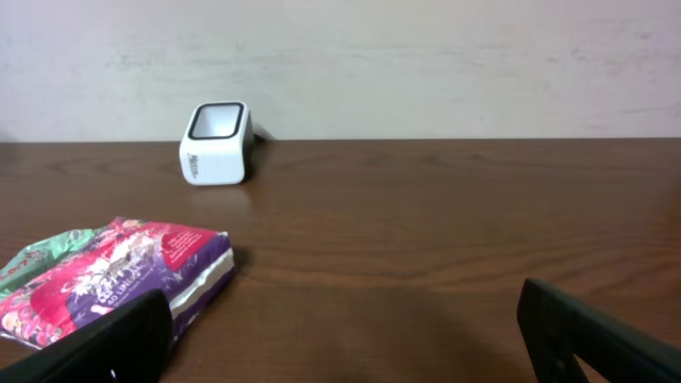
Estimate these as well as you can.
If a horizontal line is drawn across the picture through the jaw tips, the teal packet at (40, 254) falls above it.
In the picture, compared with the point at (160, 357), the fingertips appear higher.
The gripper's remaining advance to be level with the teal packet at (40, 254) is 7.0 inches.
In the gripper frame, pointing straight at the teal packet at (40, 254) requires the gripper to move down.
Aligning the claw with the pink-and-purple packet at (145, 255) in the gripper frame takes 6.1 inches left and 3.6 inches down.
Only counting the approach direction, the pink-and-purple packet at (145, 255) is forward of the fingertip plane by 6.2 inches.
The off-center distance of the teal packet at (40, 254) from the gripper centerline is 10.4 inches left.
